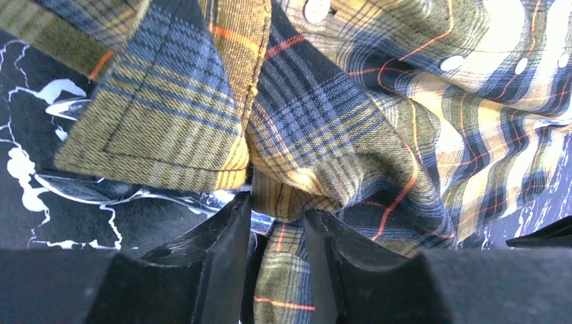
How far from the camera would you say pixel <371, 146> is? No need to be exact. Tell me briefly. -> The depth of pixel <371, 146> is 104 mm.
closer to camera: pixel <76, 40> or pixel <499, 308>? Tell me briefly. -> Between pixel <76, 40> and pixel <499, 308>, the one that comes first in depth is pixel <499, 308>.
How far is pixel <338, 130> from where the picture was taken? No need to be exact. Tell me briefly. -> Pixel <338, 130> has a depth from the camera of 99 mm.
